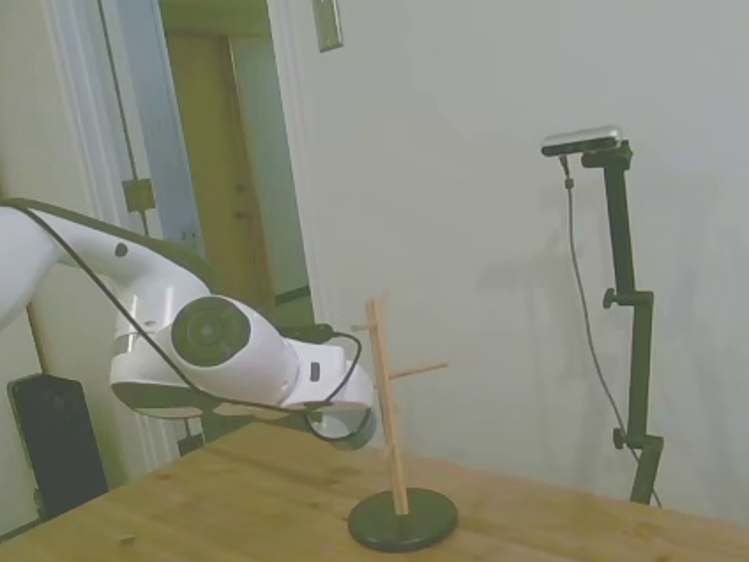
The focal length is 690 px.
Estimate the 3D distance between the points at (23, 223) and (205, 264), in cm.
20.3
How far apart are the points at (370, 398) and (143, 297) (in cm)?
27.8
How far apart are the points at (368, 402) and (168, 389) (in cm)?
23.8
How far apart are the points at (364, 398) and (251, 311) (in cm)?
20.1
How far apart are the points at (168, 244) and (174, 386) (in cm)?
14.9
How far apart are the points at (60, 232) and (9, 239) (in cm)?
6.1
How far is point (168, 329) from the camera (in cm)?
64.1
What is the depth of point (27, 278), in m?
0.540
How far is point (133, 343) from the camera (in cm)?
67.4
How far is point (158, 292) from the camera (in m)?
0.691
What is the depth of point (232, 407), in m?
0.828
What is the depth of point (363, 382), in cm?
79.0
